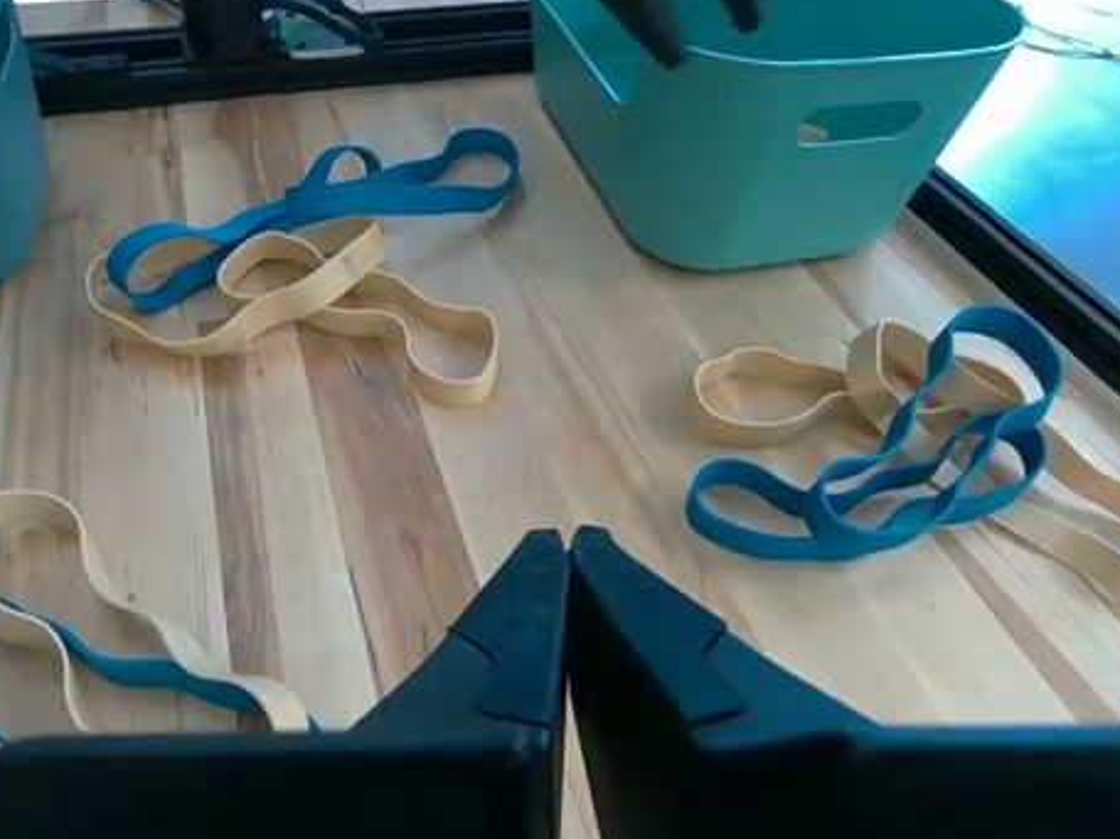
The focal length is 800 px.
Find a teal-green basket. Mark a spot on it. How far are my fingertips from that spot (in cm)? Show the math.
Where the fingertips would meet: pixel (576, 561), depth ≈ 10.9 cm
Teal-green basket: pixel (759, 153), depth ≈ 35.1 cm
Ahead = object depth − fingertip depth = 35.1 − 10.9 = 24.2 cm
Right of the fingertips ≈ 10.4 cm
Down from the fingertips ≈ -13.8 cm
Distance = √(ahead² + right² + down²) = √(24.2² + 10.4² + (-13.8)²) = 29.7 cm
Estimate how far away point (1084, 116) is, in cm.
249.2
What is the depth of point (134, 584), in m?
0.280
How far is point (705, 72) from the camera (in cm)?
32.4
